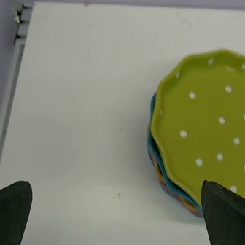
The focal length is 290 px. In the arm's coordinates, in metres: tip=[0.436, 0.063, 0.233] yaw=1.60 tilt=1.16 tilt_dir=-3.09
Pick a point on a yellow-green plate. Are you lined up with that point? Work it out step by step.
Yellow-green plate: at (233, 127)
Spot straight below the gripper: (133, 217)
Error right in the picture ≈ 0.113 m
Error up in the picture ≈ 0.089 m
Picture right, in the arm's axes = (cos(yaw), sin(yaw)) = (cos(1.60), sin(1.60)) = (-0.029, 1.000)
Picture up, in the arm's axes = (-sin(yaw), cos(yaw)) = (-1.000, -0.029)
Move = error right · picture right + error up · picture up = 0.113 · (-0.029, 1.000) + 0.089 · (-1.000, -0.029) = (-0.092, 0.110) m
Target = tip + move = (0.436, 0.063) + (-0.092, 0.110) = (0.344, 0.173) m
Distance to move = √((-0.092)² + 0.110²) = 0.143 m
Lined up (within 0.02 m)? 0.143 ≥ 0.02, so no
